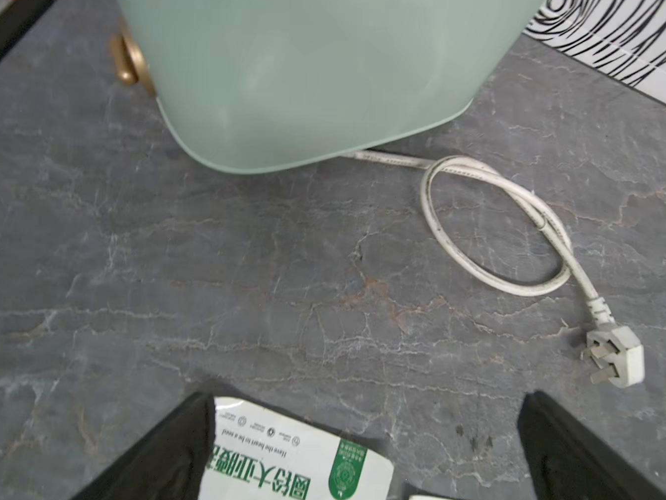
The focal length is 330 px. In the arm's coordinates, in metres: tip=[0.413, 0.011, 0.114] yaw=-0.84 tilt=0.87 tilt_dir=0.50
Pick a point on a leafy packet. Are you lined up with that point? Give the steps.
Leafy packet: at (295, 461)
Spot straight below the gripper: (316, 379)
Gap right in the image ≈ -0.009 m
Gap up in the image ≈ -0.036 m
Image right, in the arm's axes = (cos(yaw), sin(yaw)) = (cos(-0.84), sin(-0.84)) = (0.667, -0.745)
Image up, in the arm's axes = (-sin(yaw), cos(yaw)) = (0.745, 0.667)
Move = gap right · image right + gap up · image up = -0.009 · (0.667, -0.745) + (-0.036) · (0.745, 0.667) = (-0.033, -0.017) m
Goal = tip + move = (0.413, 0.011) + (-0.033, -0.017) = (0.380, -0.006) m
Length of the move = √((-0.033)² + (-0.017)²) = 0.037 m
Lined up (within 0.02 m)? 0.037 ≥ 0.02, so no
